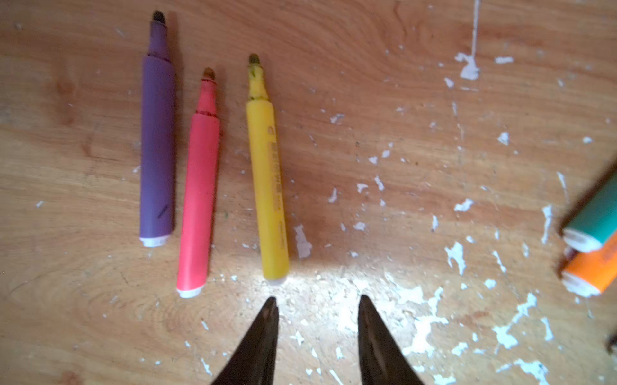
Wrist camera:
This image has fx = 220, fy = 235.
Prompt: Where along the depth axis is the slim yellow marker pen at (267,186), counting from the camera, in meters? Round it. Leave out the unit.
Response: 0.12

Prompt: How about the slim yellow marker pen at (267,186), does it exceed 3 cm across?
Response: no

